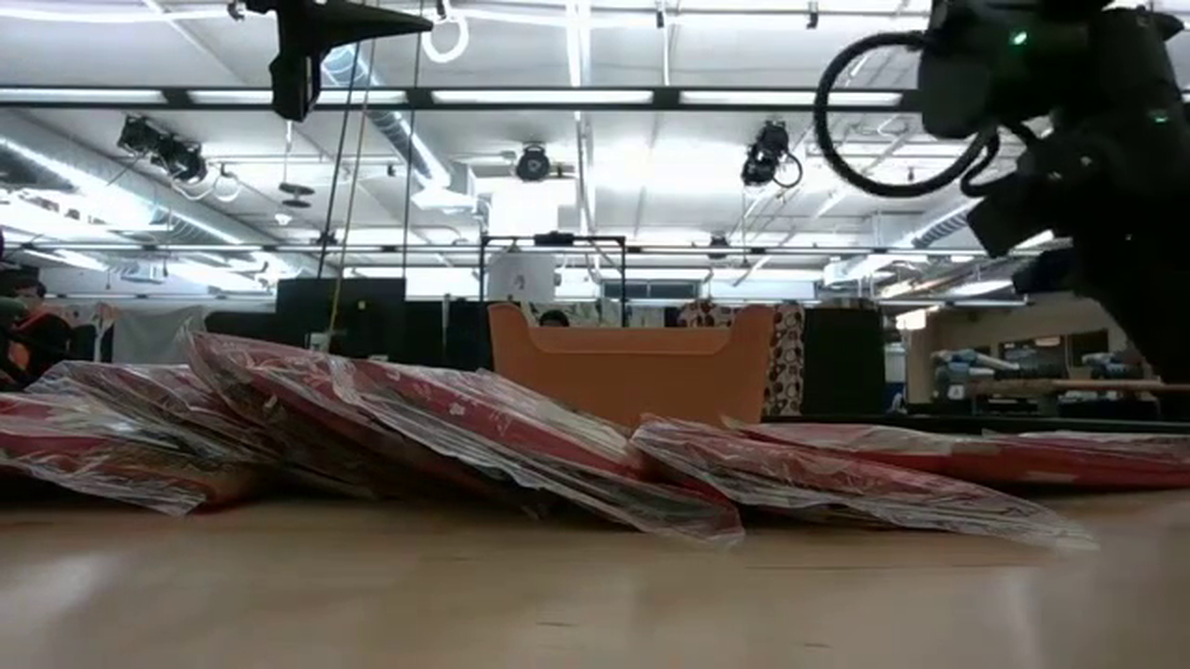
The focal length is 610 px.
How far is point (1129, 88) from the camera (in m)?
0.327
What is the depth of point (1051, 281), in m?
0.416
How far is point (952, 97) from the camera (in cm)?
33.9
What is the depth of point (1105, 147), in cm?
32.2
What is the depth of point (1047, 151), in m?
0.311
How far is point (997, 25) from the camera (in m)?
0.318
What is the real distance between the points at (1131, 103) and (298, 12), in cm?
48.6
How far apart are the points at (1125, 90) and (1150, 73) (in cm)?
1.3
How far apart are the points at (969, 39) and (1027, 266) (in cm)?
16.1
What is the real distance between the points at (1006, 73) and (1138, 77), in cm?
7.6
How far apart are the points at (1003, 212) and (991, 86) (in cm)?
6.7
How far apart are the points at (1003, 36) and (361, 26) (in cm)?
36.9
